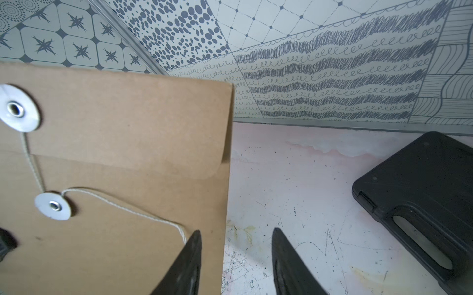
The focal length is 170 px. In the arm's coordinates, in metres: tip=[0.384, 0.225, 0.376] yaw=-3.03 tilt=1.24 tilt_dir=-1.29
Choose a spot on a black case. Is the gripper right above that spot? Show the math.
Black case: pixel (419, 186)
Where the gripper would land: (315, 286)
Offset right in the image ≈ 0.216 m
Offset up in the image ≈ 0.117 m
Image right, in the arm's axes = (cos(yaw), sin(yaw)) = (cos(-3.03), sin(-3.03)) = (-0.994, -0.111)
Image up, in the arm's axes = (-sin(yaw), cos(yaw)) = (0.111, -0.994)
Move = offset right · image right + offset up · image up = 0.216 · (-0.994, -0.111) + 0.117 · (0.111, -0.994) = (-0.202, -0.140) m
Target = tip + move = (0.384, 0.225) + (-0.202, -0.140) = (0.182, 0.085) m
Length of the move = √((-0.202)² + (-0.140)²) = 0.246 m
Lined up (within 0.02 m)? 0.246 ≥ 0.02, so no
